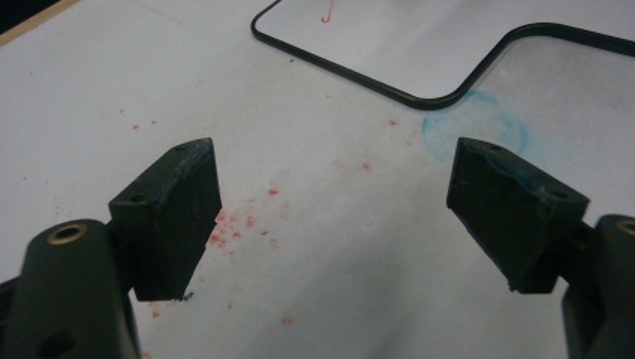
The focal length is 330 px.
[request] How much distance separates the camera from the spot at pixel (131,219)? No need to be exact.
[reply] about 7 cm
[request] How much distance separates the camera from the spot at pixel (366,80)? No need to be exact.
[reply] about 18 cm
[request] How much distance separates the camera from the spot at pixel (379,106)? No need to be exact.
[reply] about 17 cm
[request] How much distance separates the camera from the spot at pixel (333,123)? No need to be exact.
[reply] about 17 cm
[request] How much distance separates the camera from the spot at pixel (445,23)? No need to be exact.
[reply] about 19 cm
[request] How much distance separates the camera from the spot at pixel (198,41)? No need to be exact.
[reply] about 24 cm
